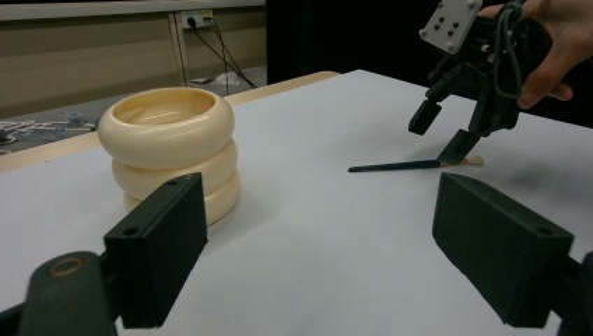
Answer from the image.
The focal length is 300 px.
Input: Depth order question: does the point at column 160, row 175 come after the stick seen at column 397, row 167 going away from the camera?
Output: No.
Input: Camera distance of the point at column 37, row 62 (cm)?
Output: 125.7 centimetres.
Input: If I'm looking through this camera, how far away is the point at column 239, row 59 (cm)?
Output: 173.6 centimetres.
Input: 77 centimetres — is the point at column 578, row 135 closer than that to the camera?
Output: Yes.
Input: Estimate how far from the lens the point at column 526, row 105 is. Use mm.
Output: 270 millimetres.
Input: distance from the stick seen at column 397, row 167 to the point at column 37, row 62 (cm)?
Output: 156.6 centimetres.
